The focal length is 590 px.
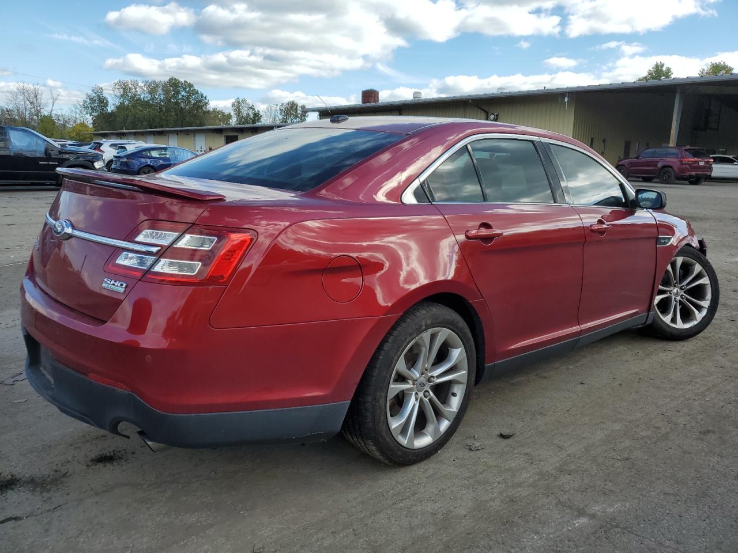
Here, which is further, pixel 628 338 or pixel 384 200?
pixel 628 338

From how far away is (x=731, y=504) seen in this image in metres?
2.41

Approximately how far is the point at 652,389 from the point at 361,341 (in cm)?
222

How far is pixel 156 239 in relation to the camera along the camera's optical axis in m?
2.07

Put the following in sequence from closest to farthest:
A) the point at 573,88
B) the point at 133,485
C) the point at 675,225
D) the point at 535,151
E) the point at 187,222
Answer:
the point at 187,222 < the point at 133,485 < the point at 535,151 < the point at 675,225 < the point at 573,88

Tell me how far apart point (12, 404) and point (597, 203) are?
12.0 ft

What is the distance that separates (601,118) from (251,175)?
32.7m

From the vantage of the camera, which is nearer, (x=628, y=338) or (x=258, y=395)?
(x=258, y=395)

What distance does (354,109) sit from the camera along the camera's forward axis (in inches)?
1516

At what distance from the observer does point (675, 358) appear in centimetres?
415

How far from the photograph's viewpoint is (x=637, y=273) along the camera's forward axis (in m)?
3.90

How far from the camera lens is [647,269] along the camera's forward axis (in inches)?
157

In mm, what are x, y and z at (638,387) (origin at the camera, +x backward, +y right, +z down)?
(-3627, 1669, 687)

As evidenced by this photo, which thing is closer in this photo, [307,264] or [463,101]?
[307,264]

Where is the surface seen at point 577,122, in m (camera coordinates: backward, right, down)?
(-29.75, 10.59, -7.81)

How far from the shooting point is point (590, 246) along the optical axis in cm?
343

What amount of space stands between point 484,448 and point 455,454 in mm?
158

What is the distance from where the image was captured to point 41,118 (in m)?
70.6

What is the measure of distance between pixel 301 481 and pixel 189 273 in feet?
3.68

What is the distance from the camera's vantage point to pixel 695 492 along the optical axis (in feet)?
8.18

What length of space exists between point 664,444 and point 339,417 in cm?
170

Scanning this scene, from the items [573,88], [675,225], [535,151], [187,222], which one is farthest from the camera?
[573,88]

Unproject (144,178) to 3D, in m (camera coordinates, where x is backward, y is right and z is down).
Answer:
(-2.55, -0.98, -0.43)
